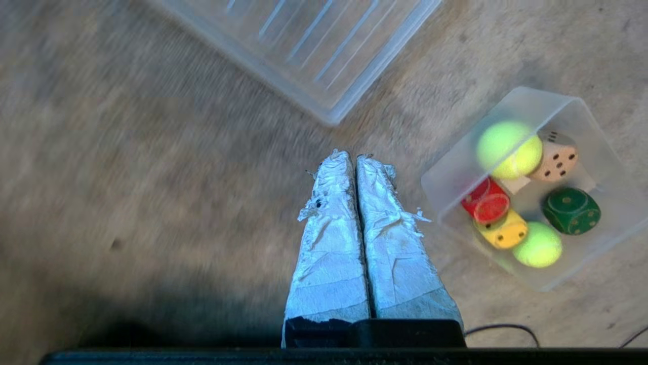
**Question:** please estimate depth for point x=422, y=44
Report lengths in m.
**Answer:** Point x=422, y=44 sits about 0.328 m away.

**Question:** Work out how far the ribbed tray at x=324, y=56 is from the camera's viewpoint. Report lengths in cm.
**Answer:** That's 31.7 cm.

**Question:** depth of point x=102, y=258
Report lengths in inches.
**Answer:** Approximately 16.1 in.

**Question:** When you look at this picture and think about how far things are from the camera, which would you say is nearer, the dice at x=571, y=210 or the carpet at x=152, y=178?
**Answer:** That's the carpet.

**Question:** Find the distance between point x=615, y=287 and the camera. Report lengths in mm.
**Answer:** Its depth is about 653 mm.

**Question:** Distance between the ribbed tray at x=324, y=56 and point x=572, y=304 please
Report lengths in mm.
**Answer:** Estimated: 713 mm.

